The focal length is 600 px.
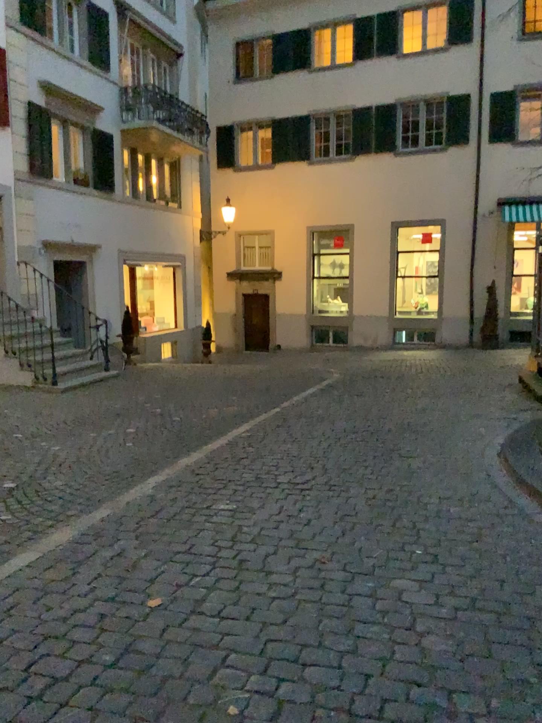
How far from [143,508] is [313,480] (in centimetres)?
136

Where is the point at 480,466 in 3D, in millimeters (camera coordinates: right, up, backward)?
(1736, -929, -4938)

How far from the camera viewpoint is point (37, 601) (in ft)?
9.24

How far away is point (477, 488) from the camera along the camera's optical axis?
442cm

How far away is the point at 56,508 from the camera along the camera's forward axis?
163 inches

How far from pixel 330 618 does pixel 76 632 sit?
1.09 metres

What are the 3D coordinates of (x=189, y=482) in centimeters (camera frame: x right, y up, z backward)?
(-64, -103, -475)

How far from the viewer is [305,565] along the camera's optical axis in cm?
319

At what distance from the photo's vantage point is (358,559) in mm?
3256

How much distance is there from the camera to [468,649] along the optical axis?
2.40 m

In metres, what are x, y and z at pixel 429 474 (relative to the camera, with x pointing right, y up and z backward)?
(1.28, -0.97, -4.78)

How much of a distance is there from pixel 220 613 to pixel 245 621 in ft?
0.45

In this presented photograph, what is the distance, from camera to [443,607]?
8.94ft

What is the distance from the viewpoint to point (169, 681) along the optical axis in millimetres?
2230

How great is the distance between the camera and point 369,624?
259cm
